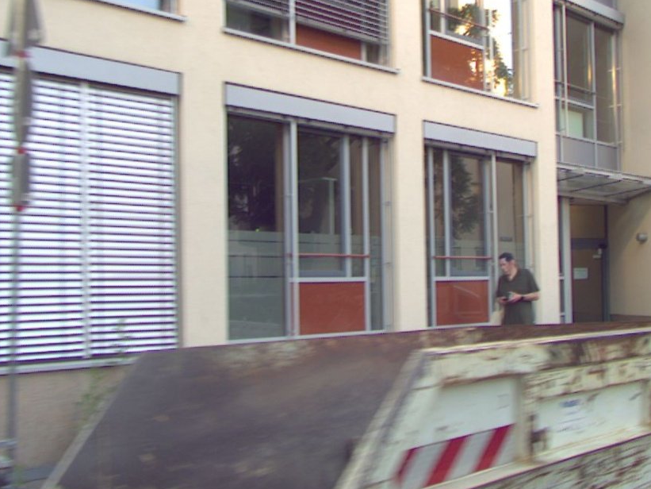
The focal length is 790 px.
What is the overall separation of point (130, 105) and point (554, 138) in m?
7.14

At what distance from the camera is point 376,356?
5.03m

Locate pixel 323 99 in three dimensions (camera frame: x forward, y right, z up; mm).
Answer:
(8927, -27, 1568)

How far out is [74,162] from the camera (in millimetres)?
6910

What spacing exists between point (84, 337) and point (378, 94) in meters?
4.59

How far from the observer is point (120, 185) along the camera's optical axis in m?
7.23

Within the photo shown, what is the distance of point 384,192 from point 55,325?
454 centimetres

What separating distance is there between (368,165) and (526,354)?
14.8 ft

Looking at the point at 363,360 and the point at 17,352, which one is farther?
the point at 17,352

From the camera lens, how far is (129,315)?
23.6 ft

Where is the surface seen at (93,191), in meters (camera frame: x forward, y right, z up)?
(7.01, -2.09, 0.46)

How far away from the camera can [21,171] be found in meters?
6.58

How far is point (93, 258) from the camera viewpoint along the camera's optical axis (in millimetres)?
7011

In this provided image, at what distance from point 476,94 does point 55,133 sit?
20.0 ft

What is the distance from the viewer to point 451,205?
13.3 m

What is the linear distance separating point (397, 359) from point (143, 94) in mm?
3743

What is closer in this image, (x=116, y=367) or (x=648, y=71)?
(x=116, y=367)

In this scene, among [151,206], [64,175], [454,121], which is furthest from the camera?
[454,121]

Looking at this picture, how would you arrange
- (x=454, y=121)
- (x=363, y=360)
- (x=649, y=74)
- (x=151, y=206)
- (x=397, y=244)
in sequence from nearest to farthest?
1. (x=363, y=360)
2. (x=151, y=206)
3. (x=397, y=244)
4. (x=454, y=121)
5. (x=649, y=74)

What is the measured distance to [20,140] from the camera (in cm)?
554

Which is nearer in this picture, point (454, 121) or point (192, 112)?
point (192, 112)

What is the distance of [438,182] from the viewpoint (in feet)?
35.3

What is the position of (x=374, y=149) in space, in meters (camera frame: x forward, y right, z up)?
(9.92, 0.61, 1.14)
